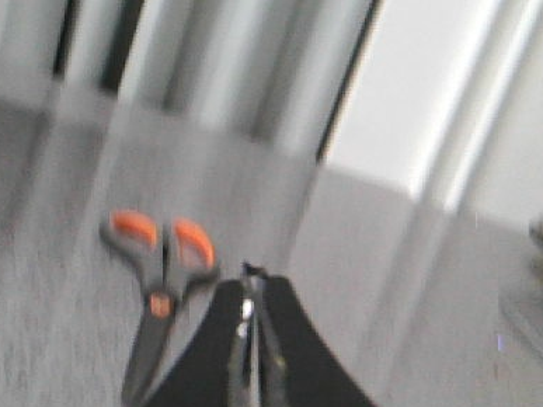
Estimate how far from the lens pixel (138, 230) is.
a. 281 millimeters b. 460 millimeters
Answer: b
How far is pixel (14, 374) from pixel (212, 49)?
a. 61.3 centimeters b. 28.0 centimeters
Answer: a
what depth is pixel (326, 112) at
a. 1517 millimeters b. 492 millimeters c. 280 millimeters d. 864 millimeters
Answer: d
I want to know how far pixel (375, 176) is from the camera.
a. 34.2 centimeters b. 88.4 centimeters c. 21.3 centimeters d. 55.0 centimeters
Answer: b
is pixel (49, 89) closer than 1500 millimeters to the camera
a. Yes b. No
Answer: a
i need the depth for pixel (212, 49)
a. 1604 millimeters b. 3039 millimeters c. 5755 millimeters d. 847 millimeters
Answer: d
